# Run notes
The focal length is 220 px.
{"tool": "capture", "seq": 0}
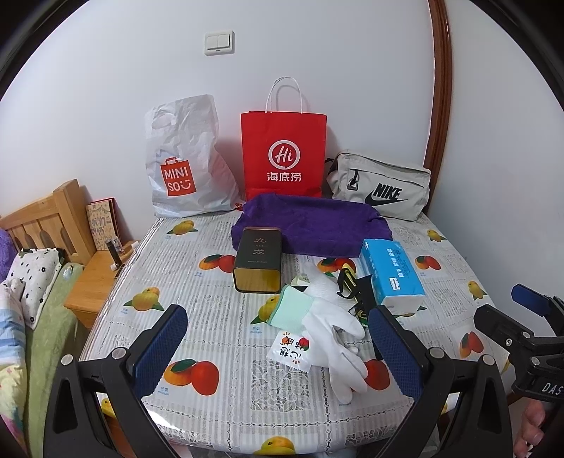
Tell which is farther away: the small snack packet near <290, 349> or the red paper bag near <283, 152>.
the red paper bag

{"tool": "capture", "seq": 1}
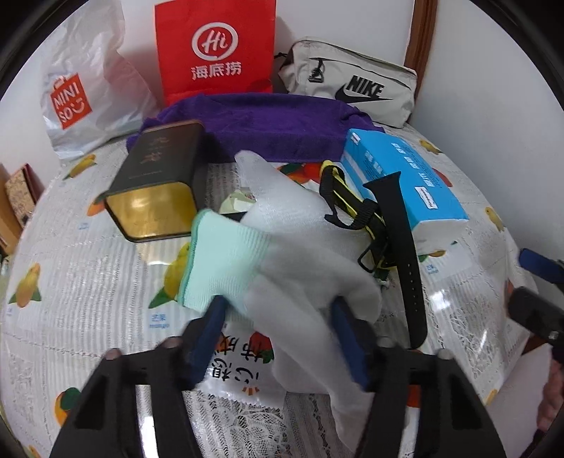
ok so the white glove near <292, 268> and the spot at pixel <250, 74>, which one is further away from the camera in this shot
the spot at pixel <250, 74>

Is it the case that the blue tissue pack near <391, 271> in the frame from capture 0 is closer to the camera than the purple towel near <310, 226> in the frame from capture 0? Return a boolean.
true

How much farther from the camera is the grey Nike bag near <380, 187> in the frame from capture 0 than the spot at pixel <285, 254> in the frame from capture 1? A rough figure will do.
19 inches

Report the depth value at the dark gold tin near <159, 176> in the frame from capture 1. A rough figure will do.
5 inches

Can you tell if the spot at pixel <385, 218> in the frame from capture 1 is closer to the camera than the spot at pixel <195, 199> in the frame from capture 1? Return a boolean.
true

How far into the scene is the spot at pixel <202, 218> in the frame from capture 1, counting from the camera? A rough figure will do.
5 inches

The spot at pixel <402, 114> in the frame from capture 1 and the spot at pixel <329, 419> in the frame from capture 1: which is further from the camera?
the spot at pixel <402, 114> in the frame from capture 1

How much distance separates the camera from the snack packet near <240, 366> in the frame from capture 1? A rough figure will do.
5 inches

